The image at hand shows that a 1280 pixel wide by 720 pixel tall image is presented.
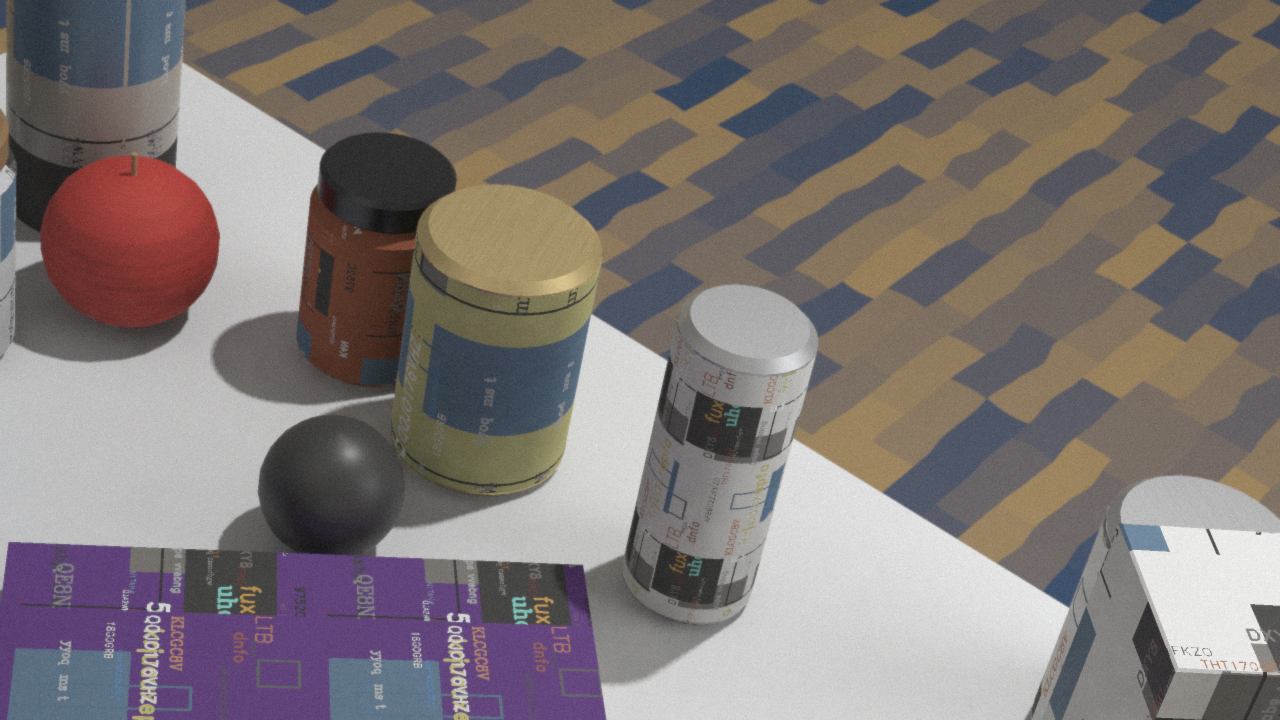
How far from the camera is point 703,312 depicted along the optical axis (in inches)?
33.89

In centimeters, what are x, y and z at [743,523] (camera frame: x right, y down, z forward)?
(3.9, 6.2, 89.0)

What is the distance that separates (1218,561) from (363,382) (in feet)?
1.43

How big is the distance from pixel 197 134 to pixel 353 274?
212 mm

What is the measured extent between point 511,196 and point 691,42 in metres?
1.85

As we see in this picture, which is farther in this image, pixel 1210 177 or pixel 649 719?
pixel 1210 177

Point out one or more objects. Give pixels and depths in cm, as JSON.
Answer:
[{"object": "ball", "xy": [331, 486], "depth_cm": 88.1}, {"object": "jar", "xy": [365, 252], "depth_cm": 95.8}]

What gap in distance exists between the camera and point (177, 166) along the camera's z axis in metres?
1.11

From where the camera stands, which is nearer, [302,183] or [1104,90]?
[302,183]

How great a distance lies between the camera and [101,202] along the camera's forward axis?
3.182 ft

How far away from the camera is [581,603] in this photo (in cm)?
88.7

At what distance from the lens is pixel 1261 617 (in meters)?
0.66

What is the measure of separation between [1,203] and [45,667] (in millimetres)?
207

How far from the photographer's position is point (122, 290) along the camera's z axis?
3.192 ft

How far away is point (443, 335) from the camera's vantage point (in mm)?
917

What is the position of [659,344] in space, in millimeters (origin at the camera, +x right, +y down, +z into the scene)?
(19, -15, 2278)

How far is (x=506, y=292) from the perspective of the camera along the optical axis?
897 millimetres

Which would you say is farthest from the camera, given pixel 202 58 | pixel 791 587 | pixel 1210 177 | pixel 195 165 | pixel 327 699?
pixel 1210 177
